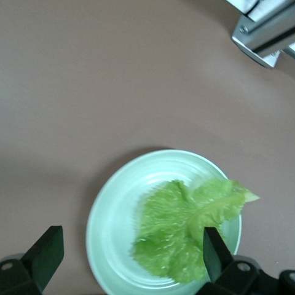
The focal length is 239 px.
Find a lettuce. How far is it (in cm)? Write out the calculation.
Position in the image: (186, 224)
Endpoints: (150, 272), (215, 178)
Span in pixels = sqrt((215 - 150)^2 + (272 - 178)^2) = 114 px
True span ≈ 14.0 cm
Depth = focal length * true span / span in pixels = 239 * 14.0 / 114 = 29.4 cm
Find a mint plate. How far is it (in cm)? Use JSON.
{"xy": [113, 221], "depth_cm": 27.9}
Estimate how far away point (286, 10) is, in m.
0.271
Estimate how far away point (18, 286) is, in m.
0.085
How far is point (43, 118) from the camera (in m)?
0.268
